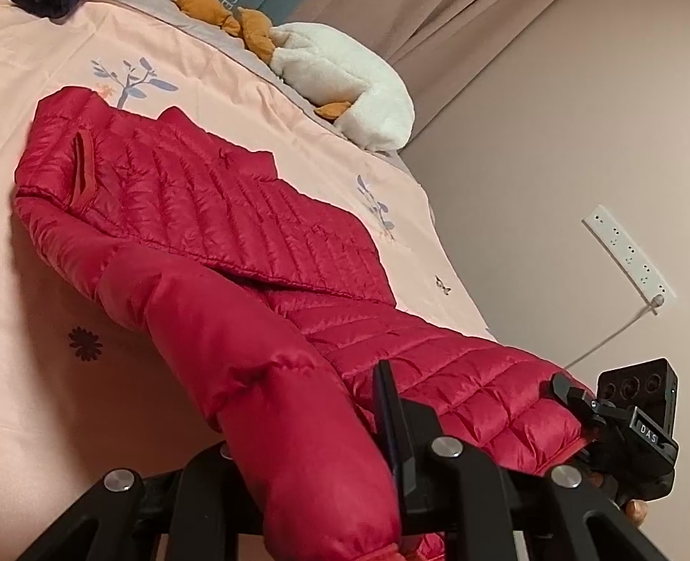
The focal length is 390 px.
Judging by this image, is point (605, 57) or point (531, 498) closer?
point (531, 498)

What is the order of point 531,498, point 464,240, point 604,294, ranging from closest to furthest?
point 531,498 < point 604,294 < point 464,240

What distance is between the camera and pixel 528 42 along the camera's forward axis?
1.424 metres

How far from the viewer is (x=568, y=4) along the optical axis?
1267mm

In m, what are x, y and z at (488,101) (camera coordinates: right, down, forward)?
(0.649, -0.805, 1.553)

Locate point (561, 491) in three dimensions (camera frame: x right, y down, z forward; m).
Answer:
(0.045, 0.044, 0.064)

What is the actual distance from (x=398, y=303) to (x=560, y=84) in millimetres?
1334

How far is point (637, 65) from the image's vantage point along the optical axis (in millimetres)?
1028

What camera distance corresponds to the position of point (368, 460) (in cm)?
7.5

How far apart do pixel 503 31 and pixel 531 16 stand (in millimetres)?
170

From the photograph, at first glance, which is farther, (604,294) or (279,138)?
(604,294)

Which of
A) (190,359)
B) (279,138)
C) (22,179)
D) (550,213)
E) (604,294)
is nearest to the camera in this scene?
(190,359)

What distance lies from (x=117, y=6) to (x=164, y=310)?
737 millimetres

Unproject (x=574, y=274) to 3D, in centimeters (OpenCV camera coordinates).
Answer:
(76.2, -1.7, 114.2)

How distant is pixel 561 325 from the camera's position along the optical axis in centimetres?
113.2

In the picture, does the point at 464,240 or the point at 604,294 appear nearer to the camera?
the point at 604,294

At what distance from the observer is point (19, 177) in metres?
0.196

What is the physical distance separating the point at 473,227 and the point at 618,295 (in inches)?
25.14

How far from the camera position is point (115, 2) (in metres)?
0.488

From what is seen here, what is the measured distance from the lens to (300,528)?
6.1cm

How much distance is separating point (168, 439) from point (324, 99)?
93.5 cm

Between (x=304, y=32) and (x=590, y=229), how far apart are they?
107.8 cm

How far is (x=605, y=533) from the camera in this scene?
2.04 inches
